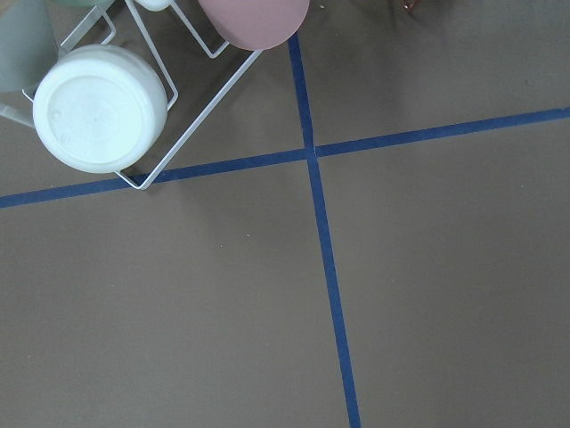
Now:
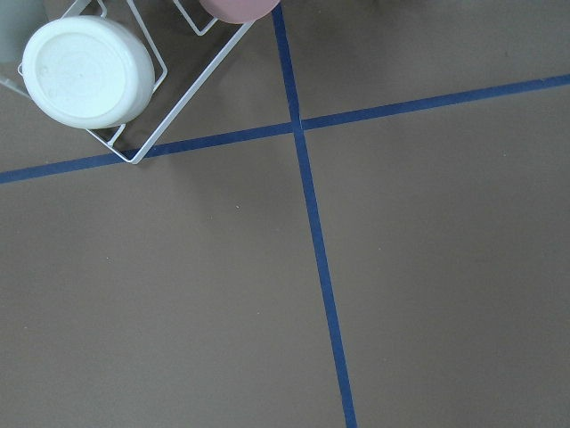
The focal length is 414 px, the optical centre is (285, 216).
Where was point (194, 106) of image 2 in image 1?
[205, 130]
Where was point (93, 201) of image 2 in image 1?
[99, 227]
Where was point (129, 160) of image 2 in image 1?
[138, 186]
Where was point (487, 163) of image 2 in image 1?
[504, 194]
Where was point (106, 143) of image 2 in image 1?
hidden
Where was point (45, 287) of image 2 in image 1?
[49, 315]
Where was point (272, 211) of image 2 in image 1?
[283, 240]
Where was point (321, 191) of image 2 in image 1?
[335, 220]
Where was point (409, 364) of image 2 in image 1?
[420, 397]
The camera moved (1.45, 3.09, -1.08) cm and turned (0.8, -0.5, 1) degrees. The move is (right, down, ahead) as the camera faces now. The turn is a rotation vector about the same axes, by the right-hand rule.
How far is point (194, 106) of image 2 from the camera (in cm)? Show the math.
In image 1: (205, 130)
Lens distortion: small
Corrected for the turn = (205, 130) rotated by (-0.8, 0.5, -1) degrees = (208, 138)
Parallax in y = 138 - 106 = 32 px
Pixels from centre = 138 - 216 = -78 px
Depth = (focal length × move down - pixels from centre × move ahead) / parallax = (414 × 3.09 - (-78) × (-1.08)) / 32 = (1279.26 - 84.24) / 32 = 1195.02 / 32 = 37.3 cm
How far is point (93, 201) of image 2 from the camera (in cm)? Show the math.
In image 1: (99, 227)
Lens distortion: small
Corrected for the turn = (99, 227) rotated by (-0.8, 0.5, -1) degrees = (103, 236)
Parallax in y = 236 - 201 = 35 px
Pixels from centre = 236 - 216 = 20 px
Depth = (focal length × move down - pixels from centre × move ahead) / parallax = (414 × 3.09 - 20 × (-1.08)) / 35 = (1279.26 - (-21.6)) / 35 = 1300.86 / 35 = 37.2 cm
